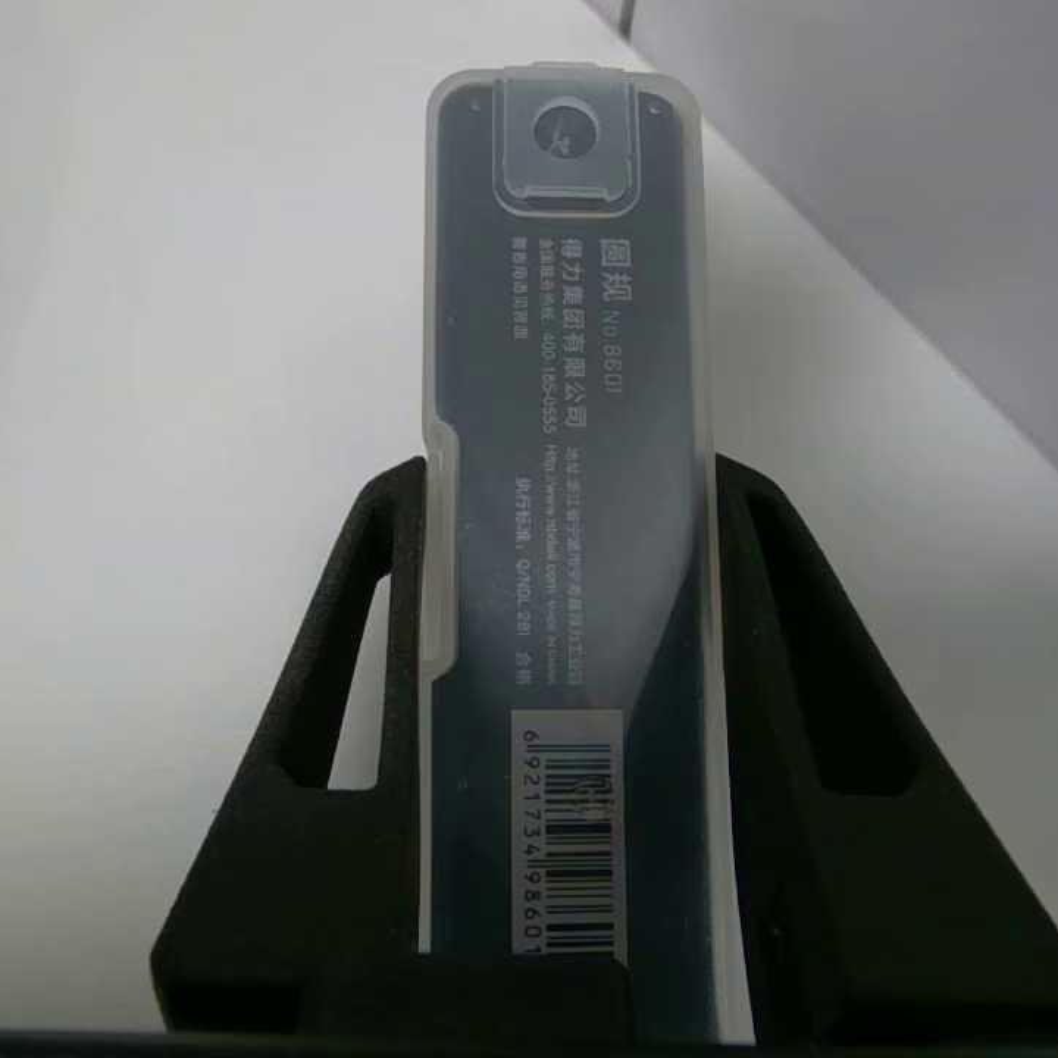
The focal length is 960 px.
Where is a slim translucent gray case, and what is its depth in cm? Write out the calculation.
Position in the image: (576, 791)
Endpoints: (427, 561), (715, 547)
Size in the image = √((715 - 427)² + (561 - 547)²) = 288 px
Physical size ≈ 3.7 cm
Distance from the camera = focal length · physical size / size in the image = 960 · 3.7 / 288 = 12.3 cm
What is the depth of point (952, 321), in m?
0.191
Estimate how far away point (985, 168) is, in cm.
16.3
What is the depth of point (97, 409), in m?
0.190
